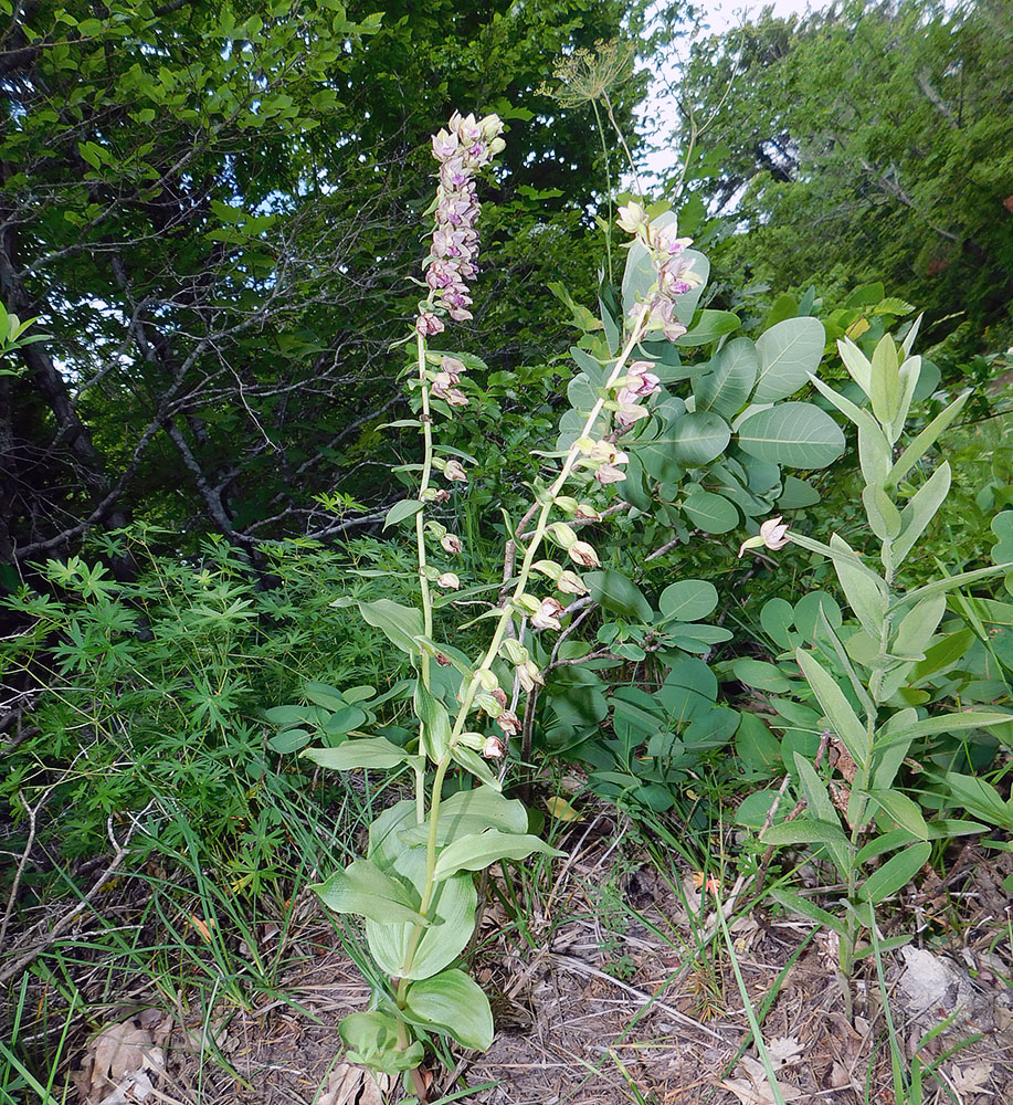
Figure out the depth difference between the flower cluster at spike tip located at x=457, y=216 and the closer green leaf located at x=487, y=851
approximately 6.6 centimeters
Estimate the camera's range to the silvery green leaf located at x=471, y=817.
approximately 41.1 centimeters
how far away is the flower cluster at spike tip located at x=457, y=216 from the silvery green leaf located at x=471, y=817
approximately 36.5 centimeters
